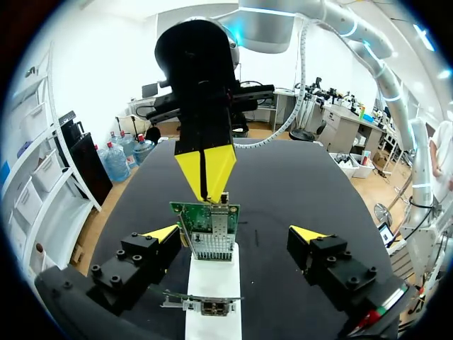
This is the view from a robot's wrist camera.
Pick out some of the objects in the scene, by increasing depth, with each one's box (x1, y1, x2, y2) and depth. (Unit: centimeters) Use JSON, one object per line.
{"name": "gray desk", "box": [91, 140, 392, 340], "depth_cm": 37.2}
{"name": "blue water jug", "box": [105, 142, 130, 181], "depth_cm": 128.0}
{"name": "blue water jug", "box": [133, 134, 155, 165], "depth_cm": 129.6}
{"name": "gray desk", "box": [318, 105, 384, 159], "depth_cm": 140.0}
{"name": "blue water jug", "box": [118, 130, 137, 169], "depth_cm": 145.4}
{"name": "white storage bin", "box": [329, 153, 359, 179], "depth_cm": 146.2}
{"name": "black office chair", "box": [289, 120, 326, 142], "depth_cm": 153.3}
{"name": "black computer monitor", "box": [142, 83, 158, 98], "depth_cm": 197.3}
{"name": "gray desk", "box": [249, 89, 296, 132], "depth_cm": 237.0}

